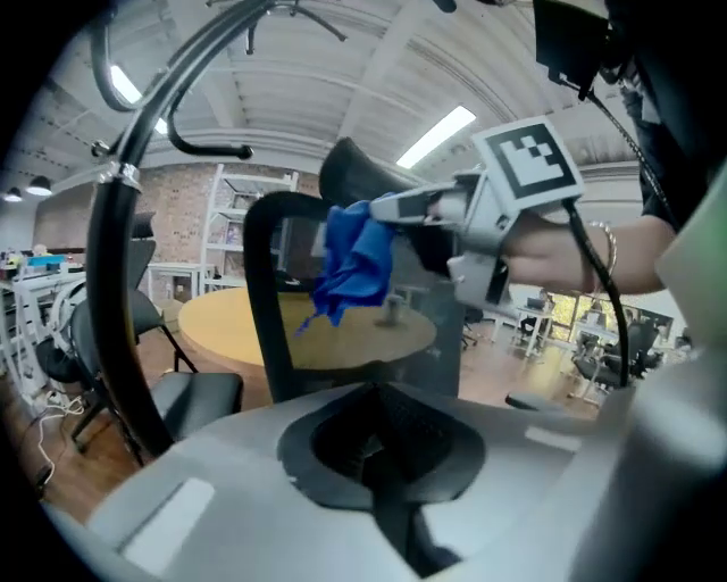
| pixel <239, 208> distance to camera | 202.1 centimeters. |
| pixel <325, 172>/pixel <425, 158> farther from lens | Pixel <425, 158>. |
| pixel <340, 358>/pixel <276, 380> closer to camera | Pixel <276, 380>. |
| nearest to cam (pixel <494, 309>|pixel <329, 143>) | Pixel <494, 309>. |
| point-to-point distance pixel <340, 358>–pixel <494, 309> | 20.8 centimeters. |
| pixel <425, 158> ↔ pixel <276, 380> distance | 331.9 centimeters. |
